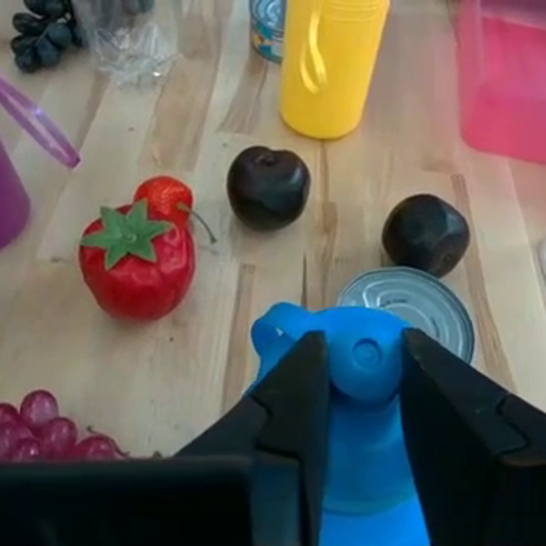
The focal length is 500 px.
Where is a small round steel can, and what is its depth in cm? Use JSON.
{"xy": [400, 291], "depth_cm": 31.4}
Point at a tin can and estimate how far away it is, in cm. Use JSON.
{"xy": [263, 36], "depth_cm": 46.4}
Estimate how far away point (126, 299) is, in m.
0.269
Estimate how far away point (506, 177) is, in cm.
43.1
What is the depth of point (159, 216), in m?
0.288
